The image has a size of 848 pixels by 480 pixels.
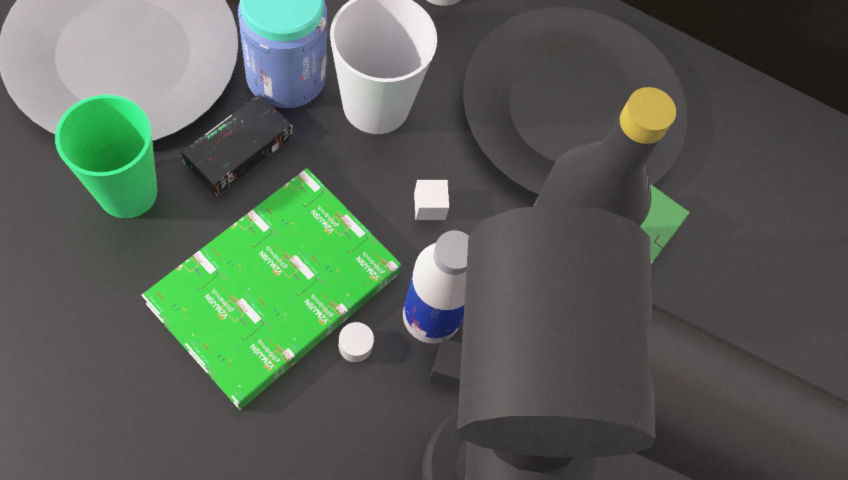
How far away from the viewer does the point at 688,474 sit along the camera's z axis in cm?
43.2

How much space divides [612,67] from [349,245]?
1.090 feet

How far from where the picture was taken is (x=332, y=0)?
94.1 centimetres

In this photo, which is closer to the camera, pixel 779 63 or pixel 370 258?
pixel 370 258

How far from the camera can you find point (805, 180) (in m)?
0.917

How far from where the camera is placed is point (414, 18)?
823 millimetres

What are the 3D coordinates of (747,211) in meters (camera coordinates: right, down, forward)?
(0.308, -0.027, 0.897)

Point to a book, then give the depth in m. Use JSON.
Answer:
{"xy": [272, 287], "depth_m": 0.794}

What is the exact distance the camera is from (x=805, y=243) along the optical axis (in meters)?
0.890

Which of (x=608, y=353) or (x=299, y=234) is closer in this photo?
(x=608, y=353)

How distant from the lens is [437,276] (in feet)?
2.297

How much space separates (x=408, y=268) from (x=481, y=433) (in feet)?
1.415

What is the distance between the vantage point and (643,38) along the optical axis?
942 mm

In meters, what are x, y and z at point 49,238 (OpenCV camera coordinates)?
(-0.324, -0.001, 0.814)

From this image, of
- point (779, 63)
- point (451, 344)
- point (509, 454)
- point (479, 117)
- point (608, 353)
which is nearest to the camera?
point (608, 353)

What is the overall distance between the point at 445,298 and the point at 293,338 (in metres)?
0.146

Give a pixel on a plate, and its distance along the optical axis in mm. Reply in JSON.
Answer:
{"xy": [118, 56], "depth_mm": 886}

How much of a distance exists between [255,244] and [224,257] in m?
0.028

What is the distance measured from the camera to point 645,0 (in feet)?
4.281
